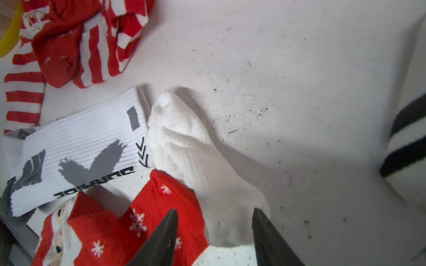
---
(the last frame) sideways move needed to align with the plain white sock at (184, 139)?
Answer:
Maybe 2.6 cm left.
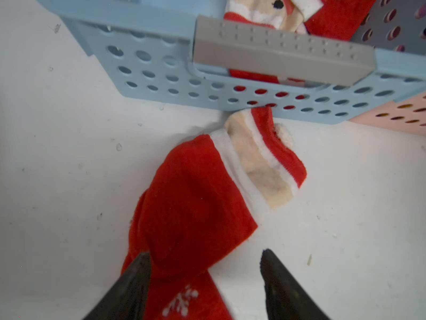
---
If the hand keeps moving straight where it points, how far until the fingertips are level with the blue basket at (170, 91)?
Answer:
7.4 cm or so.
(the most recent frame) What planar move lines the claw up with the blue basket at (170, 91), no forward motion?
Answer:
2.4 cm left and 6.8 cm up, then it's aligned.
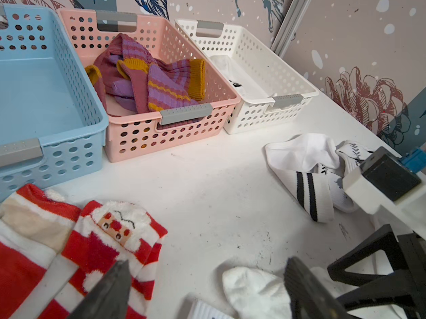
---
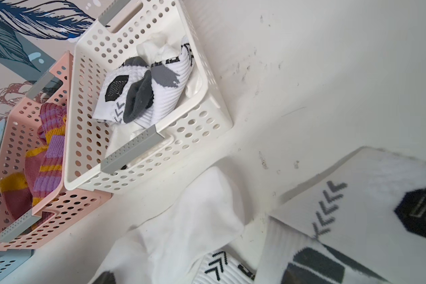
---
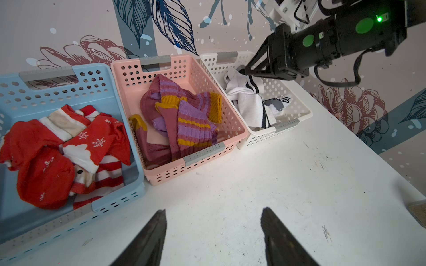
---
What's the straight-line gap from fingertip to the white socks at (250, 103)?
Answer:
29.7 cm from the fingertips.
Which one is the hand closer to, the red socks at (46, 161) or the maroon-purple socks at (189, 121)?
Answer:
The maroon-purple socks.
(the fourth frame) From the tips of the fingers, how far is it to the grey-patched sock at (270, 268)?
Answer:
The grey-patched sock at (270, 268) is 10.6 cm away.
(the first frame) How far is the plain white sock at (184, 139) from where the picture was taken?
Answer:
The depth is 13.1 cm.
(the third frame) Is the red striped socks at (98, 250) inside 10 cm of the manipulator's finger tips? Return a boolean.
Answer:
false
